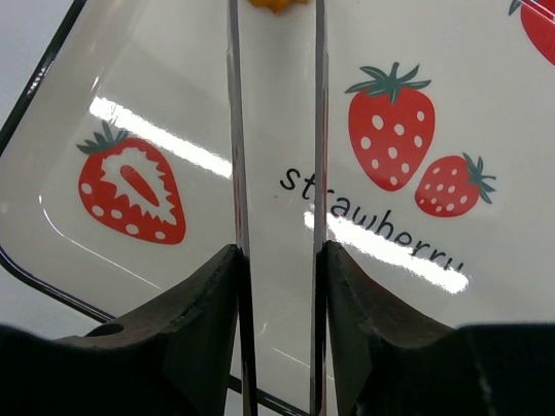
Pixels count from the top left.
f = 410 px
### What's the camera depth reading for the surface at x=321, y=228, in cm? Digits only.
20.8

### Estimate the real-world distance between the surface at x=313, y=182 and the surface at x=376, y=264. Use cm. Digits only.
5.4

### Report the point-to-point distance between the surface at x=139, y=165 and the surface at x=43, y=320. Use cm. Digits only.
9.3

